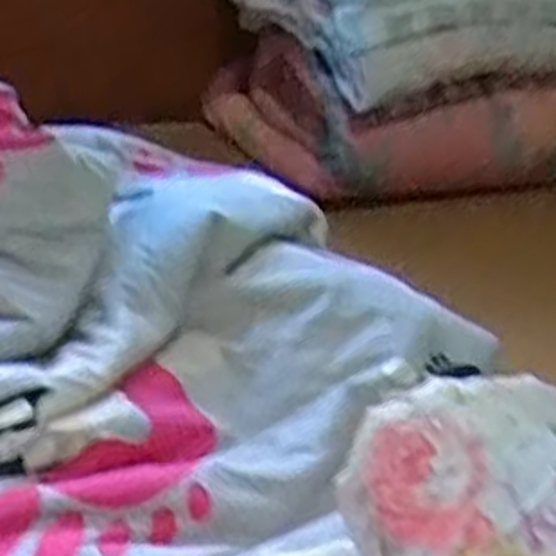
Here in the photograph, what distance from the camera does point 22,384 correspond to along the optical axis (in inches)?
35.25

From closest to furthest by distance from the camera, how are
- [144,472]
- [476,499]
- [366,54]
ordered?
1. [476,499]
2. [144,472]
3. [366,54]

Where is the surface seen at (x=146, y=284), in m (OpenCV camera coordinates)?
(-0.129, 0.006, 1.057)

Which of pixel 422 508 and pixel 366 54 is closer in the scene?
pixel 422 508

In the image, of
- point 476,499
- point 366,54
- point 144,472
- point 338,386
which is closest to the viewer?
point 476,499

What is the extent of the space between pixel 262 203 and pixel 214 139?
0.586m

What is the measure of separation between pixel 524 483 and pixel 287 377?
0.491 meters

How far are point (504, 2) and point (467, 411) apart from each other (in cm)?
105.0

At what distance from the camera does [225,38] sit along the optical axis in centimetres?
176.1

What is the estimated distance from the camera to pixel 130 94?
6.158ft

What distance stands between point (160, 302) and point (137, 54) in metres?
0.900

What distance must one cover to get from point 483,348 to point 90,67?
3.290 feet

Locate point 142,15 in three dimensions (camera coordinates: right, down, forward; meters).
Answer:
(-0.225, -0.435, 1.822)

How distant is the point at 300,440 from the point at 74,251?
29.2 centimetres

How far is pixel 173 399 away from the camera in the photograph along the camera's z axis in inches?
40.22

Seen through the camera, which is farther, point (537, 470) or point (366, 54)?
point (366, 54)

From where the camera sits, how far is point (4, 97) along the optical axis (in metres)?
1.102

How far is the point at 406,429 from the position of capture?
2.104 feet

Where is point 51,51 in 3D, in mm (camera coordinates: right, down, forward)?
(-393, -392, 1894)

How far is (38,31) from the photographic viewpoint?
1883 mm

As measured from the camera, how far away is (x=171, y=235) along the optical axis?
114.0 cm

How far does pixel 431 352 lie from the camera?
111.5 centimetres
